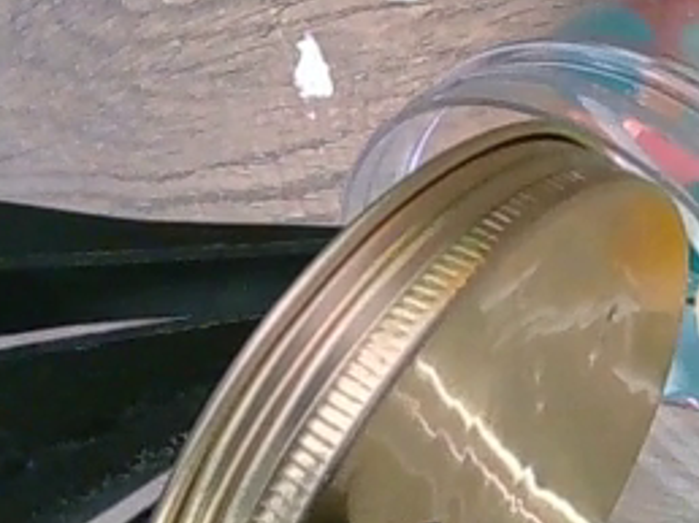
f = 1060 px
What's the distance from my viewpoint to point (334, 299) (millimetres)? ~93 mm
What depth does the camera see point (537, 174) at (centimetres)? ~10.5 cm
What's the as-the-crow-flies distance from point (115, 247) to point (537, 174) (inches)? ~2.2 in
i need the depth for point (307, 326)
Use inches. ~3.6 in
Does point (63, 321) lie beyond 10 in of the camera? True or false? False
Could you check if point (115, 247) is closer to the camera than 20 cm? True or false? True
